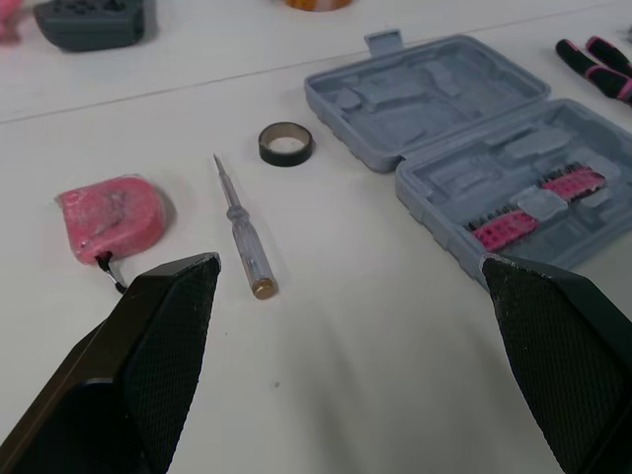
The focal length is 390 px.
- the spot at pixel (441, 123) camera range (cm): 33.3
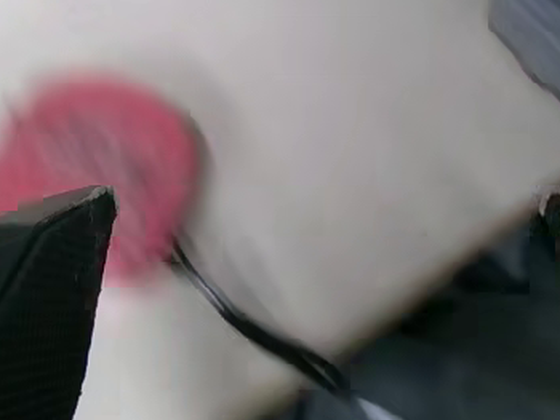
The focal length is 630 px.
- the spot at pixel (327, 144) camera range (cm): 20.5
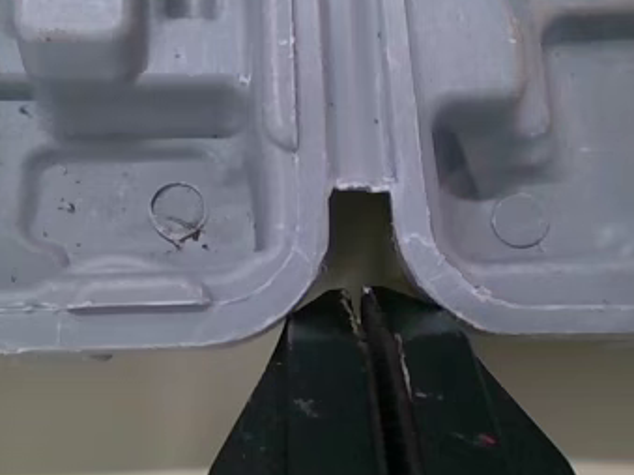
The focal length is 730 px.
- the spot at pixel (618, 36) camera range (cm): 11.3
